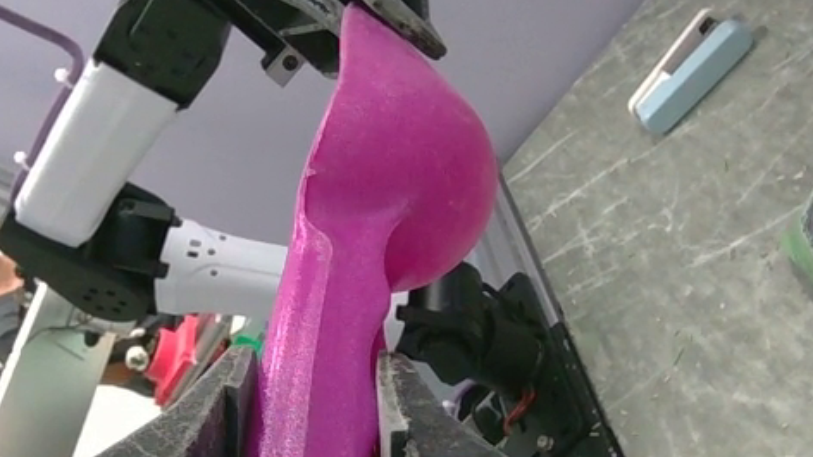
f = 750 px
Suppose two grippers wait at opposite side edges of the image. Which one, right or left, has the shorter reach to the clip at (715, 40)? Right.
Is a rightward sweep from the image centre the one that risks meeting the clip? Yes.
